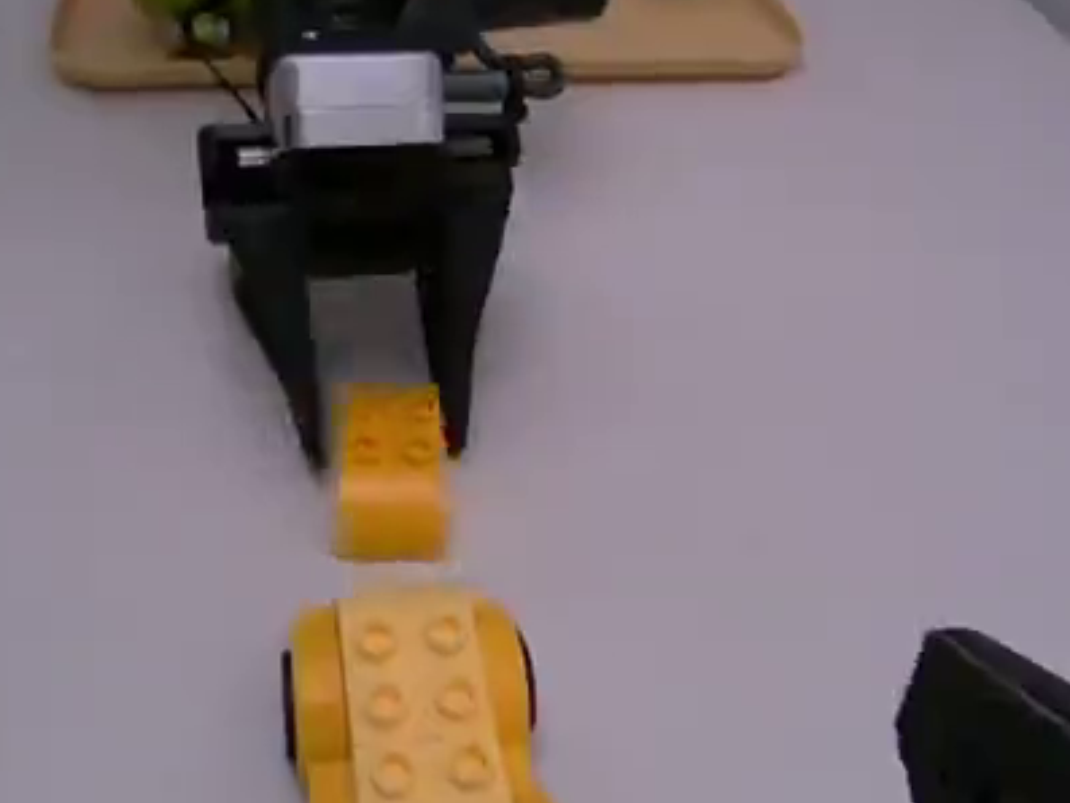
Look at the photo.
- How wide is the yellow block seen at (392, 510) from the gripper's point of view?
(1) 2.9 cm
(2) 6.3 cm
- 1
- What depth would a depth sensor at the camera report for the yellow block seen at (392, 510)?
(1) 30.1 cm
(2) 43.0 cm
- 1
- Please estimate the real-world length of the yellow block seen at (392, 510), taking its longest visible dimension.
(1) 8.8 cm
(2) 5.2 cm
(3) 3.1 cm
(4) 1.9 cm
- 2
